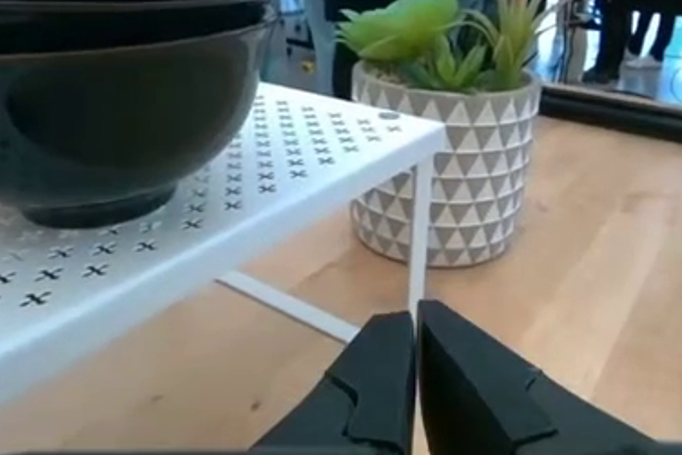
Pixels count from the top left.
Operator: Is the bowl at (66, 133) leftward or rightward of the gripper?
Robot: left
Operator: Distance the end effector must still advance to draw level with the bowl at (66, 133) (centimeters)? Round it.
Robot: 4 cm
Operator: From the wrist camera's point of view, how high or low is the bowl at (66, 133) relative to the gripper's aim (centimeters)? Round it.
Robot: 3 cm up
